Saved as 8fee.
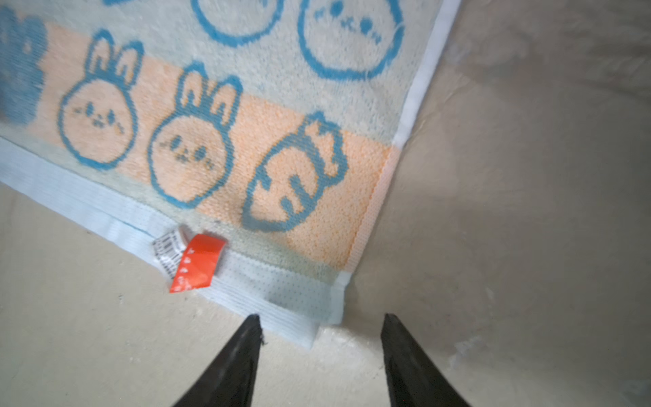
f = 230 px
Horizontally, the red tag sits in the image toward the left.
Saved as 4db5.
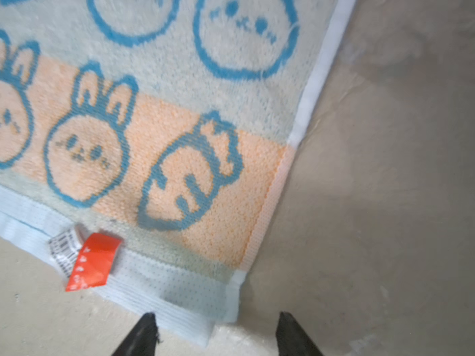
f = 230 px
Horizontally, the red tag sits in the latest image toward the left.
